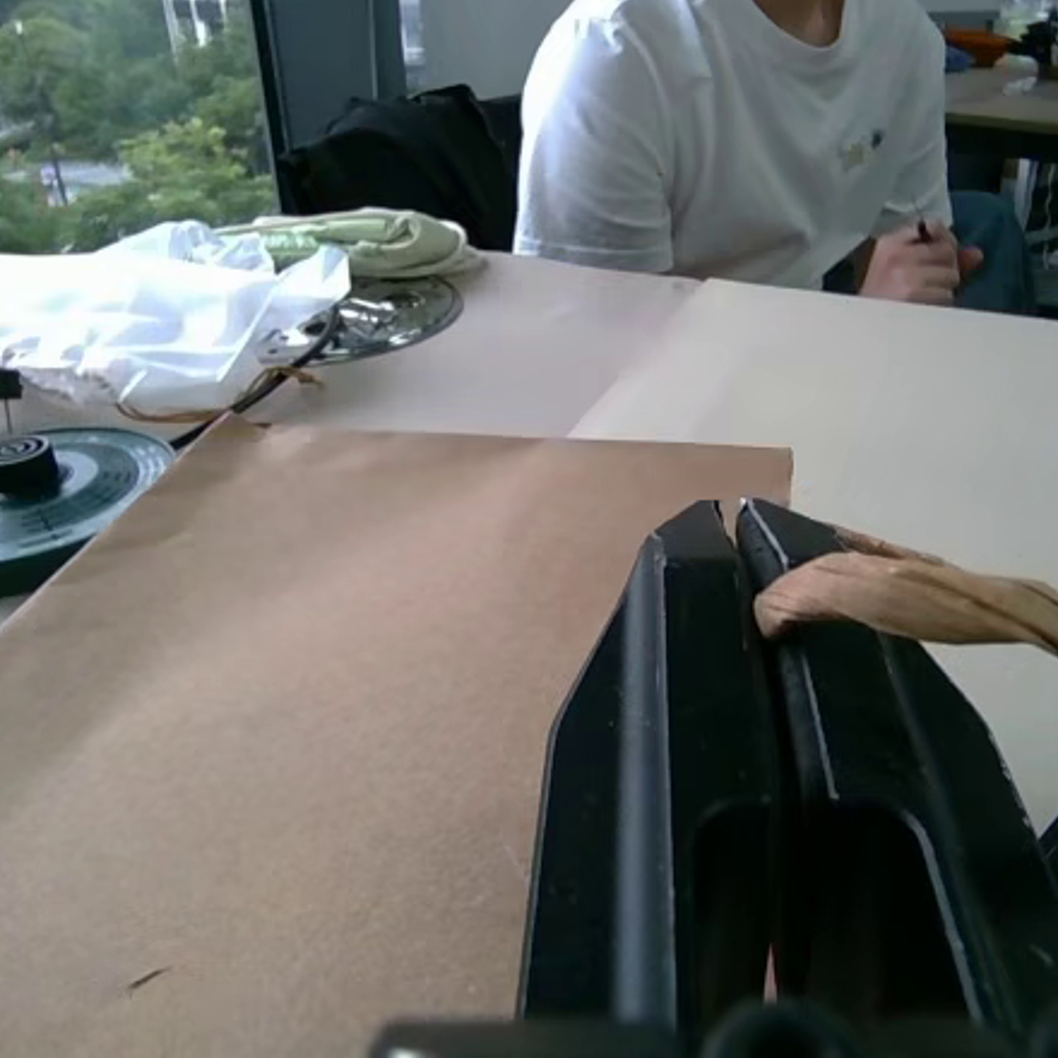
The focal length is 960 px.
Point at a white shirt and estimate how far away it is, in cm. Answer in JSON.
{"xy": [727, 99], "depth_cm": 80.4}
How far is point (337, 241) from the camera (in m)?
0.64
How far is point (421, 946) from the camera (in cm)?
11.8
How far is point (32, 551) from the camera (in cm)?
33.3
